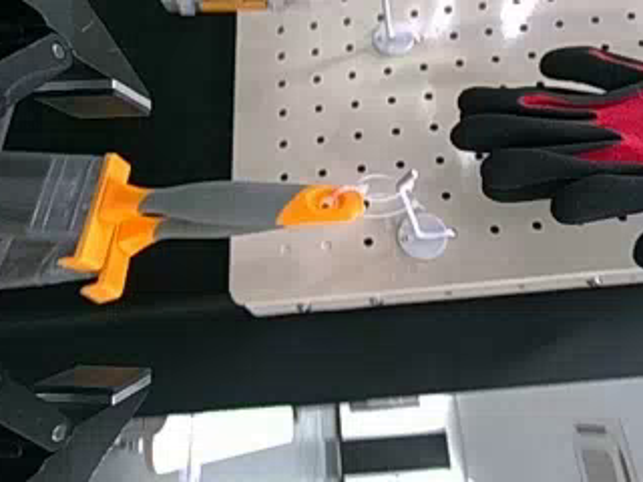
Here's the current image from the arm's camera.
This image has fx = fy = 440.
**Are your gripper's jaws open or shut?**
They are open

**depth of the point located at (205, 207)
Answer in m. Digits only.**
0.225

**Looking at this photo, would you say the point at (547, 195) is nearer to the camera than the point at (256, 55)? (yes/no)**
yes

**What's the distance to the point at (503, 163) from the camera position? Answer in m. Digits only.**
0.180

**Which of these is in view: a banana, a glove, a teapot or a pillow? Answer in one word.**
Glove

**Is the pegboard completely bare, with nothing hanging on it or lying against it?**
No, it isn't bare

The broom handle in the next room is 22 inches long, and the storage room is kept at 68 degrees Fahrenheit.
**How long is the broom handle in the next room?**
22 inches

